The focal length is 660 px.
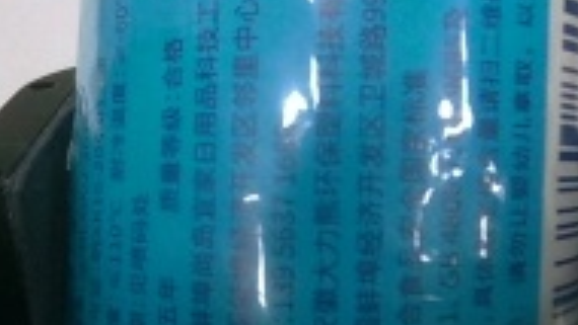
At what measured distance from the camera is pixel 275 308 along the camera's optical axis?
2.57 inches

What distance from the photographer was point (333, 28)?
0.064 metres

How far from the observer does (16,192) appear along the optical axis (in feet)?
0.245

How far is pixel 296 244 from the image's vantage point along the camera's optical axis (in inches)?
2.56

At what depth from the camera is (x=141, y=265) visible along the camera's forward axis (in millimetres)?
70

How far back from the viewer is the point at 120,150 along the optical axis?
0.071 metres

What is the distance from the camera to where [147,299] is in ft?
0.228

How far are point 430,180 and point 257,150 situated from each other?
0.057 feet

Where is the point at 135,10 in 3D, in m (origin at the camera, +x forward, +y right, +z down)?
(0.070, -0.016, -0.016)

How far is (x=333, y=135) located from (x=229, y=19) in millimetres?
15

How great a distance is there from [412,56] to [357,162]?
0.038ft

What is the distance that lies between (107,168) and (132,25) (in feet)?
0.052

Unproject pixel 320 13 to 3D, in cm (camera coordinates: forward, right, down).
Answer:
(6.4, 0.3, -1.4)

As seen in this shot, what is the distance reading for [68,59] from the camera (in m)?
0.236

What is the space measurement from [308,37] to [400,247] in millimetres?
22

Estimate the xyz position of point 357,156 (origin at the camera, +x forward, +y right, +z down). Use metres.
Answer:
(0.065, 0.007, -0.001)

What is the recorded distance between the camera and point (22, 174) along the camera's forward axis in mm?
77
